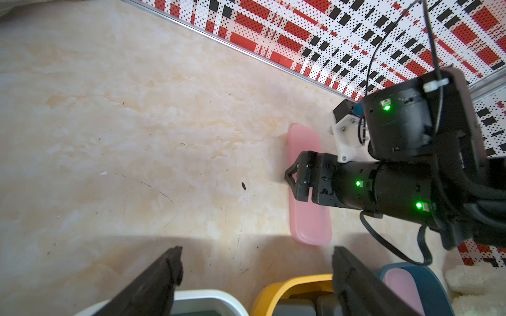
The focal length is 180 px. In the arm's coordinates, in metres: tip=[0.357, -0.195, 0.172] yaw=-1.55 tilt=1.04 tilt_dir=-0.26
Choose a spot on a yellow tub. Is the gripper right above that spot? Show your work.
Yellow tub: at (278, 290)
Spot straight below the gripper: (201, 260)
Gap right in the image: about 0.070 m
Gap up in the image: about -0.026 m
Image right, in the arm's axes = (cos(yaw), sin(yaw)) = (cos(-1.55), sin(-1.55)) = (0.021, -1.000)
Image up, in the arm's axes = (-sin(yaw), cos(yaw)) = (1.000, 0.021)
Move = gap right * image right + gap up * image up = 0.070 * (0.021, -1.000) + (-0.026) * (1.000, 0.021) = (-0.025, -0.071) m
New position = tip + move = (0.357, -0.195) + (-0.025, -0.071) = (0.332, -0.266) m
Length of the move = sqrt((-0.025)^2 + (-0.071)^2) = 0.075 m
Lined up (within 0.02 m)? 0.075 >= 0.02, so no
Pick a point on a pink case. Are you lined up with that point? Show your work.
Pink case: at (310, 215)
Spot straight below the gripper: (201, 260)
Gap right in the image: about 0.163 m
Gap up in the image: about 0.061 m
Image right, in the arm's axes = (cos(yaw), sin(yaw)) = (cos(-1.55), sin(-1.55)) = (0.021, -1.000)
Image up, in the arm's axes = (-sin(yaw), cos(yaw)) = (1.000, 0.021)
Move = gap right * image right + gap up * image up = 0.163 * (0.021, -1.000) + 0.061 * (1.000, 0.021) = (0.064, -0.162) m
New position = tip + move = (0.357, -0.195) + (0.064, -0.162) = (0.421, -0.357) m
Length of the move = sqrt(0.064^2 + (-0.162)^2) = 0.174 m
Lined up (within 0.02 m)? 0.174 >= 0.02, so no
